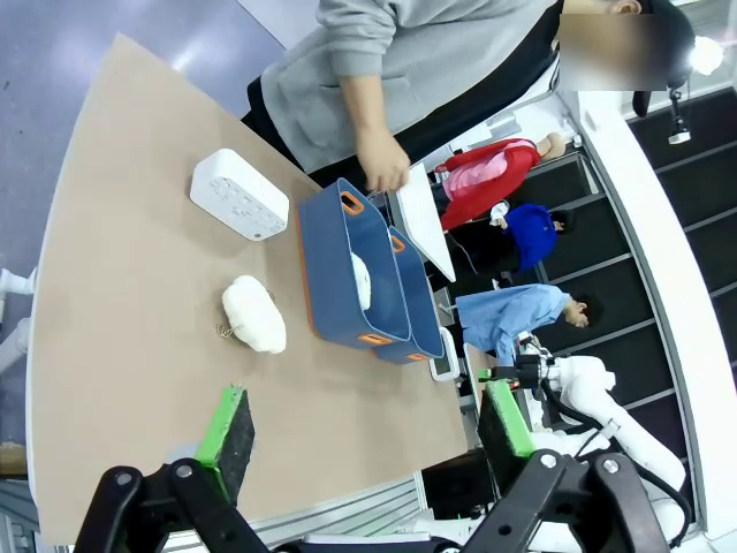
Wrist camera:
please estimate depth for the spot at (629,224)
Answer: 123.8 inches
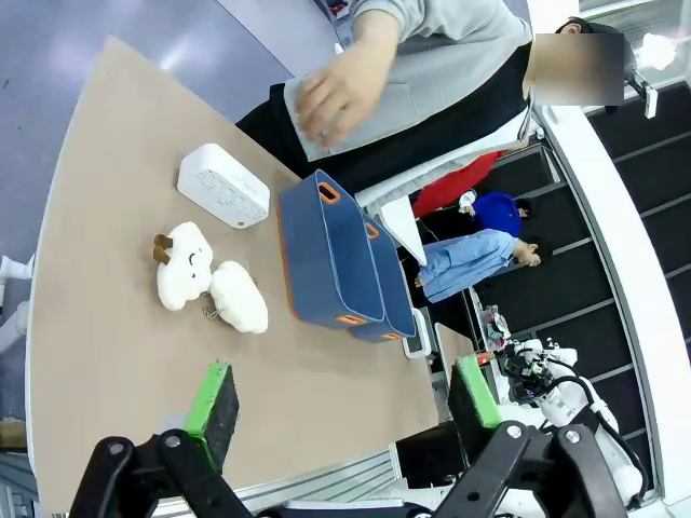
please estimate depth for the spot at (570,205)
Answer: 129.5 inches
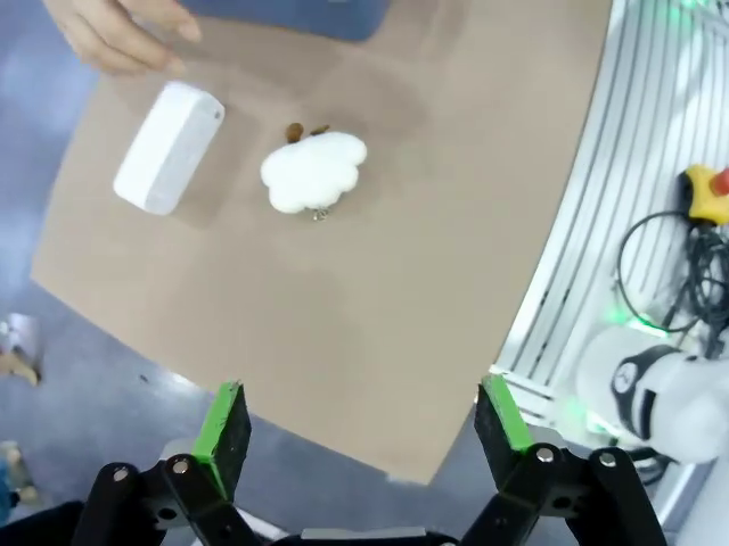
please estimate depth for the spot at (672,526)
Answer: 19.2 inches
